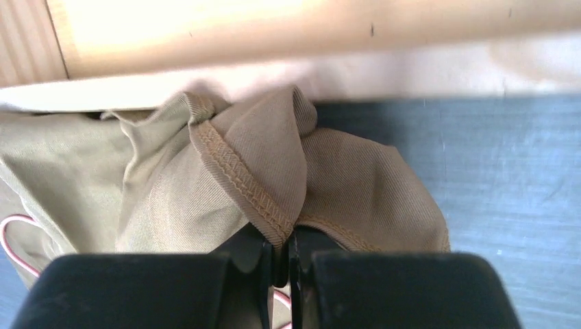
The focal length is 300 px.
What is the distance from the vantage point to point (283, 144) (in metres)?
0.105

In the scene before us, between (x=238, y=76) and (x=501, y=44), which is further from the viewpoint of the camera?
(x=238, y=76)

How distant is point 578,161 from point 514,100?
37 mm

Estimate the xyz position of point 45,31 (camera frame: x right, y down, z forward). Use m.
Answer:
(-0.166, -0.094, 0.202)

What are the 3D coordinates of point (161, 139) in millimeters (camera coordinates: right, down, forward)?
(-61, -14, 145)

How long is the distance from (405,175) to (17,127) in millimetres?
203

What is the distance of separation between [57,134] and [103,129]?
0.027 metres

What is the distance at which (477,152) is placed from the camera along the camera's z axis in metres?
0.138

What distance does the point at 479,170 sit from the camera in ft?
0.461

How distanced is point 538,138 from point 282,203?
11.7 centimetres

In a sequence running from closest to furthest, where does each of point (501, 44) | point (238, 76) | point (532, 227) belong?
point (501, 44)
point (238, 76)
point (532, 227)

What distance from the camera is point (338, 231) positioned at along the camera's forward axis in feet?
0.332

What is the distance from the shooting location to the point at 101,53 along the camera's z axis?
20.3 centimetres

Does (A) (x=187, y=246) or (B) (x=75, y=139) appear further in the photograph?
(B) (x=75, y=139)

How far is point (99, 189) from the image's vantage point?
0.618 feet

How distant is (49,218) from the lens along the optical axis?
195 mm

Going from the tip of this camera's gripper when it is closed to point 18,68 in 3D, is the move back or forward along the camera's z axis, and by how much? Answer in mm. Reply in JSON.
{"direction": "forward", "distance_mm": 44}

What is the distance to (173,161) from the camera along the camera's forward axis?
137 mm

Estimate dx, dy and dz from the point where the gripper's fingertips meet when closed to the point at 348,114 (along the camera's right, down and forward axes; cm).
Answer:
(3.5, -4.6, 0.6)

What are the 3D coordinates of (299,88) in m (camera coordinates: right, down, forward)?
(0.005, -0.030, 0.110)

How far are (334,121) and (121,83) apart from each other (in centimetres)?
10.5

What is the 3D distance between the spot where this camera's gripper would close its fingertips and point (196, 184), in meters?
0.045

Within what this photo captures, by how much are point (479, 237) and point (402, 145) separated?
0.062m

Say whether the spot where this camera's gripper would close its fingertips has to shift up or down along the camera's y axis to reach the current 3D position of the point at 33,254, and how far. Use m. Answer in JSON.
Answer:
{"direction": "down", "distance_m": 0.071}

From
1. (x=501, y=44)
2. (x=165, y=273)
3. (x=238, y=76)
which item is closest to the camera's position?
(x=165, y=273)

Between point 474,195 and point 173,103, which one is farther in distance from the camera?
point 474,195

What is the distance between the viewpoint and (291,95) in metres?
0.110
